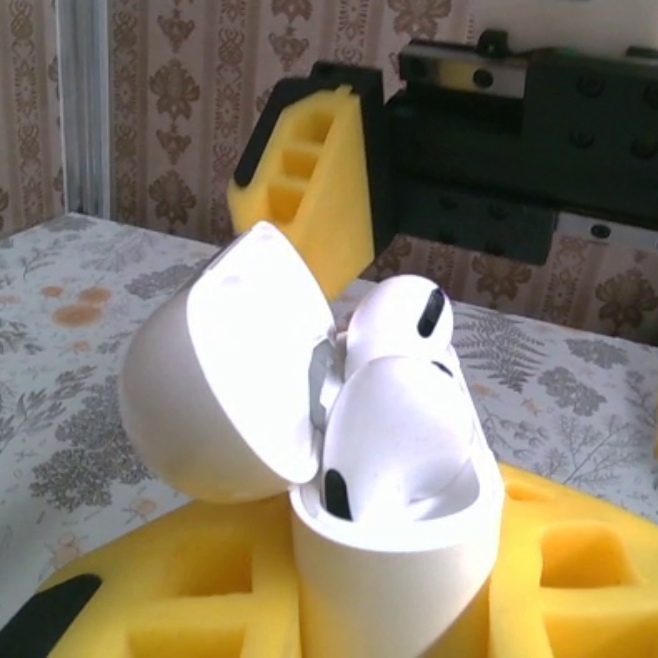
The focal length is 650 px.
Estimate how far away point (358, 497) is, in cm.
6.5
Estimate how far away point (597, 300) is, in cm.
72.7
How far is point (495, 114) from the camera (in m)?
0.19
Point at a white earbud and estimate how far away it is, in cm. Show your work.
Pixel: (400, 432)
Edge pixels: (325, 439), (477, 439)
Size in the image = 477 - 325 = 152 px
True size ≈ 1.6 cm
Distance from the camera = focal length × true size / size in the image = 650 × 1.6 / 152 = 6.8 cm
